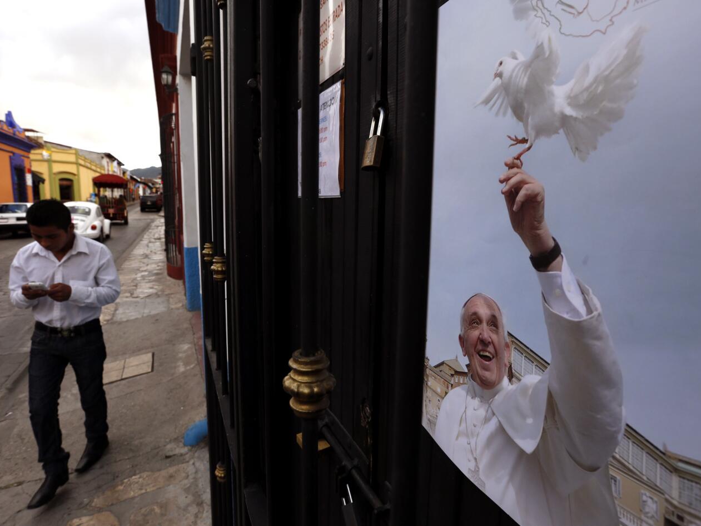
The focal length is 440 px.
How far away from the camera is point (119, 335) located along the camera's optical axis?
5866 mm

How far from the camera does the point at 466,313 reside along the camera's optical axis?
29.0 inches

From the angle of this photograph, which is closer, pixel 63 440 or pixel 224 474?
pixel 224 474

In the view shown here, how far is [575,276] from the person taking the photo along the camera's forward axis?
21.7 inches

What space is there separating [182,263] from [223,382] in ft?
25.4

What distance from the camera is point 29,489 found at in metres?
2.99

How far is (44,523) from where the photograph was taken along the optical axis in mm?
2680

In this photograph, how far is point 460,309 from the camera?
75 cm

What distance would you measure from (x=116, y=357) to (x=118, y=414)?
1421mm

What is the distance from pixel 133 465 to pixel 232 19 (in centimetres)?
329

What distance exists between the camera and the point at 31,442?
11.6ft

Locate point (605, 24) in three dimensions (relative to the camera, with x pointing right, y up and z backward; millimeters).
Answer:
(278, 261, -490)

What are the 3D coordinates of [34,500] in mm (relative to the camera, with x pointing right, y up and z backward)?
(-2016, -1514, -2785)

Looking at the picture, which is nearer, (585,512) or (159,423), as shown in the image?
(585,512)

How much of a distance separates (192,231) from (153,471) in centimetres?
403

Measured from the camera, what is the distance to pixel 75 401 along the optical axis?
4094mm

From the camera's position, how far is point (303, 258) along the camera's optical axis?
25.7 inches

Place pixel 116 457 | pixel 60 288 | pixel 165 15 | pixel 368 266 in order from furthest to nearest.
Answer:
pixel 165 15 > pixel 116 457 > pixel 60 288 > pixel 368 266

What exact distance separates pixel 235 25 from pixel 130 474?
3.23 m

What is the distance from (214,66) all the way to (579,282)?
1.33m

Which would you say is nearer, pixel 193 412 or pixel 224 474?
pixel 224 474

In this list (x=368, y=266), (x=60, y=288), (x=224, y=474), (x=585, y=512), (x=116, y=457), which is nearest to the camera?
(x=585, y=512)

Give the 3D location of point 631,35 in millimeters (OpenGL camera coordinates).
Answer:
(290, 235, -463)
